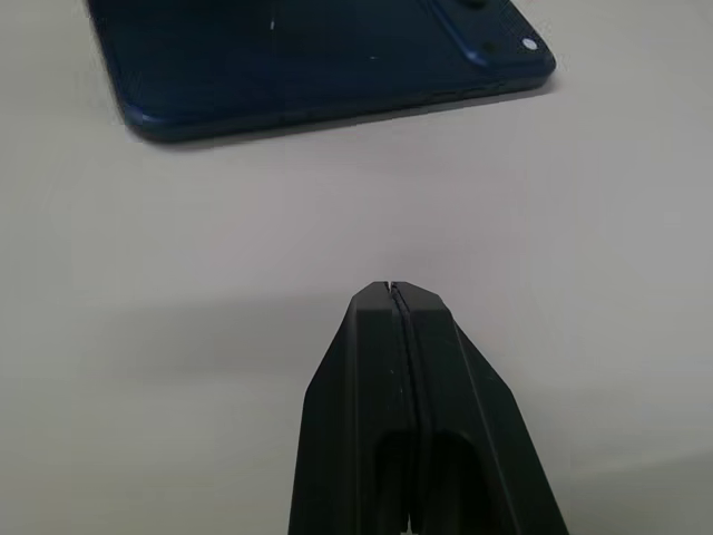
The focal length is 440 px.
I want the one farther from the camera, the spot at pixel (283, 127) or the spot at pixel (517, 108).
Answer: the spot at pixel (517, 108)
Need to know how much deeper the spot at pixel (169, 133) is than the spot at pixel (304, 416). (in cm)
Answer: approximately 5.8 centimetres
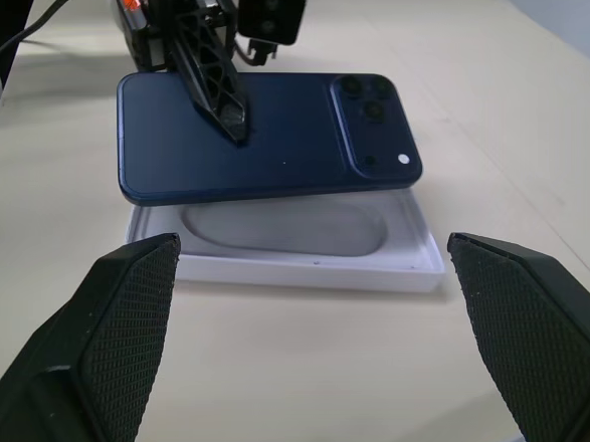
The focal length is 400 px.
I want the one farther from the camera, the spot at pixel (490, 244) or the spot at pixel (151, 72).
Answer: the spot at pixel (151, 72)
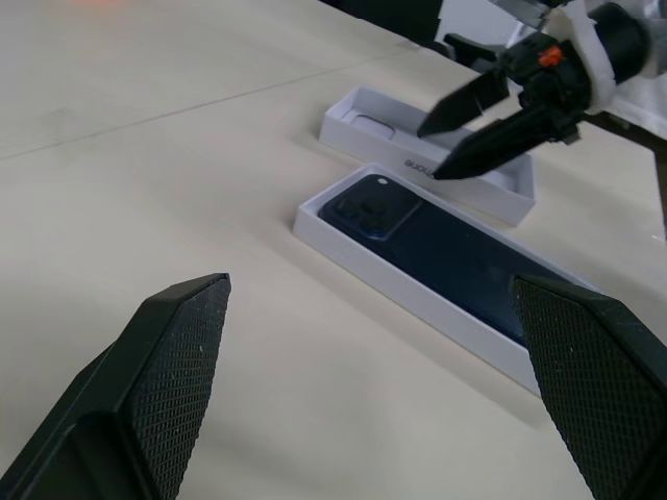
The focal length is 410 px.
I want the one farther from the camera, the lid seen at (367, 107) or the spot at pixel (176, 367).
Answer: the lid seen at (367, 107)
